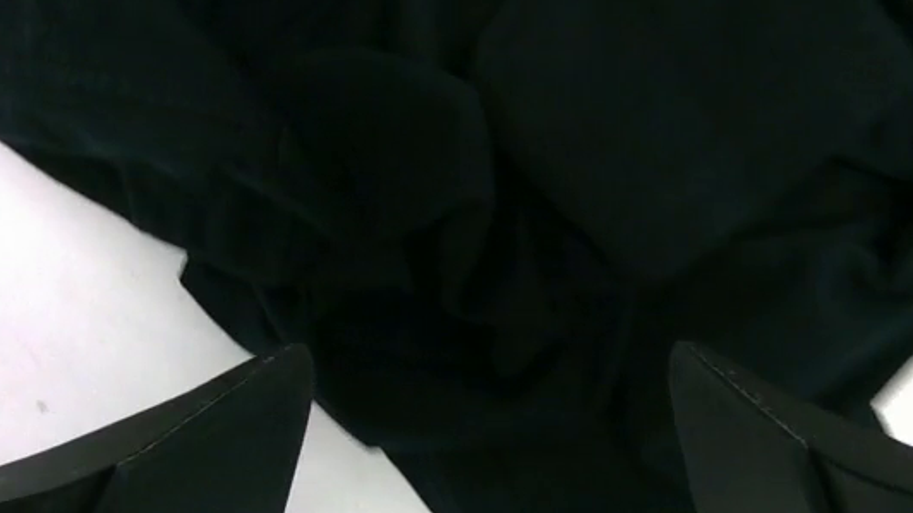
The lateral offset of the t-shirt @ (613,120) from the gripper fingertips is 3.7 cm right.
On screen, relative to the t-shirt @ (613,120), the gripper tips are lower.
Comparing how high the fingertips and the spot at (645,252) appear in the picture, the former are lower.
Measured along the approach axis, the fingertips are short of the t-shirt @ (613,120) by 9.1 cm.
